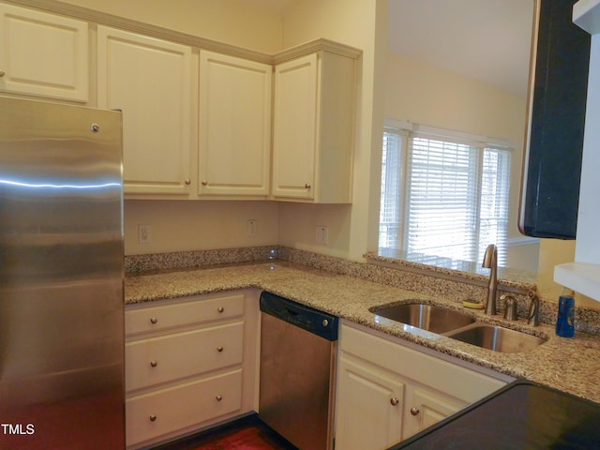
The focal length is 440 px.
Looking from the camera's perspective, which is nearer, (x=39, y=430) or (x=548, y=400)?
(x=548, y=400)

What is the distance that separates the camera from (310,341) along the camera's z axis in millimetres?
2102

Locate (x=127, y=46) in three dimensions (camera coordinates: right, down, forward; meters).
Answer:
(-0.88, -0.92, 2.25)

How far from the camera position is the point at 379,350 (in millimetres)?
1800

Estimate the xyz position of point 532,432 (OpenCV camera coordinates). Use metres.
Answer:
(0.51, 0.46, 0.97)

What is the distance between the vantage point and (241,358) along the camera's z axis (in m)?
2.47

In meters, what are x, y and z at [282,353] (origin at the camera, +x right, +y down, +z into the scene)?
(-0.09, 0.67, 2.30)

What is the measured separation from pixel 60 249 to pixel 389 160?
281 cm

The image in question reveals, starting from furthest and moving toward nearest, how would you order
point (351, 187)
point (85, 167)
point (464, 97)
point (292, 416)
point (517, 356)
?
point (464, 97) → point (351, 187) → point (292, 416) → point (85, 167) → point (517, 356)

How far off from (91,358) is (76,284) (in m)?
0.33

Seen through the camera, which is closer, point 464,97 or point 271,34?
point 271,34

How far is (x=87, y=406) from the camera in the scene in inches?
72.2

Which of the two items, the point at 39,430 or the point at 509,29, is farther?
the point at 509,29

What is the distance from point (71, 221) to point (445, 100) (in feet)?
11.6

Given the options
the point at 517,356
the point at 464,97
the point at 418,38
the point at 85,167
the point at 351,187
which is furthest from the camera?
the point at 464,97

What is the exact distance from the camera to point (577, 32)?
2.25 feet

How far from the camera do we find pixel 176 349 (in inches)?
88.0

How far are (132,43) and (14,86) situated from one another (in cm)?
60

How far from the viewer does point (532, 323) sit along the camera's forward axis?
5.85 feet

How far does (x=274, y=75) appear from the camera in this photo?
110 inches

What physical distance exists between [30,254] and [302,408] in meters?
1.41

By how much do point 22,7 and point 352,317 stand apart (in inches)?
79.2

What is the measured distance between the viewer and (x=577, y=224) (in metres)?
0.69
